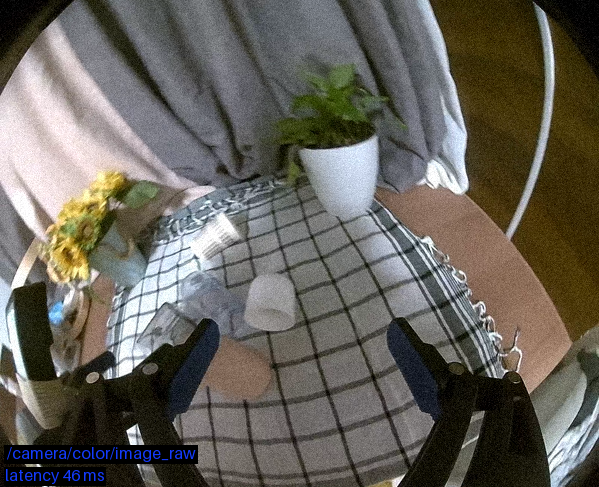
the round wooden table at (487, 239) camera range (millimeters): 325
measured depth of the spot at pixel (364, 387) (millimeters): 243
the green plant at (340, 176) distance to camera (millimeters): 355
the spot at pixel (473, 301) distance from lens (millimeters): 269
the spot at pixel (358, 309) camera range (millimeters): 313
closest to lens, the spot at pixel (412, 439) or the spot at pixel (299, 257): spot at pixel (412, 439)
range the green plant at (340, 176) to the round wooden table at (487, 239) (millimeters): 300
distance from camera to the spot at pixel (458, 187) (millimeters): 408
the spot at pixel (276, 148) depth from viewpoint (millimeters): 464
